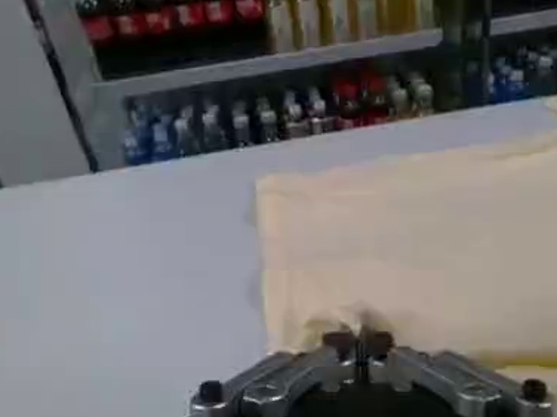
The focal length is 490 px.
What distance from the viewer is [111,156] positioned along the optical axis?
1.308 meters

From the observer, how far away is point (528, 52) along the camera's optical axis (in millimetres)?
1350

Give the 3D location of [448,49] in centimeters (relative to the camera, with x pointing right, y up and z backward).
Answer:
(43.9, 41.2, -123.2)

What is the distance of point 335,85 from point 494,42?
20.24 inches

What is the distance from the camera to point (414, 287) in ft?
0.985

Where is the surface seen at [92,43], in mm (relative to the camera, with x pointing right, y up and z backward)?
(-443, 397, -1231)

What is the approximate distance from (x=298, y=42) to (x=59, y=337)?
1.064m

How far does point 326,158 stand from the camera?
486mm

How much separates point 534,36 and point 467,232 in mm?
1332

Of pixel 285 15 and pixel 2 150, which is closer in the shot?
pixel 285 15

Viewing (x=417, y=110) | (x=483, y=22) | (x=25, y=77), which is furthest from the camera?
(x=25, y=77)

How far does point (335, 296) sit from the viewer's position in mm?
306

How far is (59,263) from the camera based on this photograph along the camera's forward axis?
39.6 cm

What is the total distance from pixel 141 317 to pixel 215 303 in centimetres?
4.8

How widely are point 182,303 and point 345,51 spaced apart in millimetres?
1030

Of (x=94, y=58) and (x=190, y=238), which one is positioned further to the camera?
(x=94, y=58)

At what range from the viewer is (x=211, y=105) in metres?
1.403

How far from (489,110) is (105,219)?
16.15 inches

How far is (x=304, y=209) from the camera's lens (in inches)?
15.97

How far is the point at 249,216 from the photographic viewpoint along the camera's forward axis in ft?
1.355

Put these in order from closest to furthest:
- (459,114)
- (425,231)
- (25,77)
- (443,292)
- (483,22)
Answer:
1. (443,292)
2. (425,231)
3. (459,114)
4. (483,22)
5. (25,77)

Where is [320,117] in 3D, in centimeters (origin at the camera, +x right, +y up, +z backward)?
(11.5, 24.2, -130.6)

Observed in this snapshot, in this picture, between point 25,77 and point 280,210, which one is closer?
point 280,210
